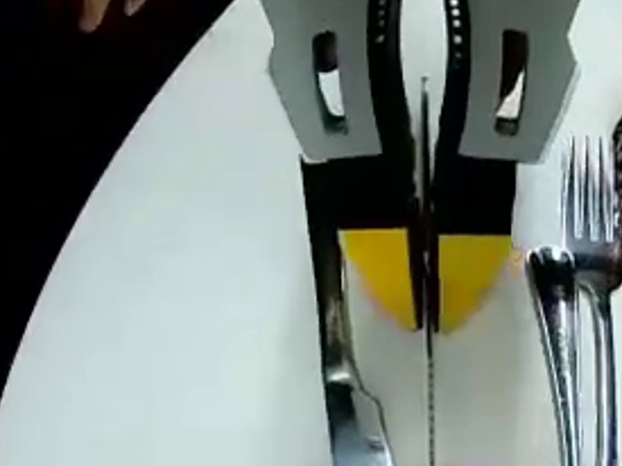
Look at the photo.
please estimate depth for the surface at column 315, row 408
154 mm

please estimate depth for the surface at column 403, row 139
123 mm

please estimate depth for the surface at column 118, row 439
163 mm

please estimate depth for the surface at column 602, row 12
260 mm

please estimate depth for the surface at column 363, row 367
159 mm

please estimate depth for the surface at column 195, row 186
230 mm

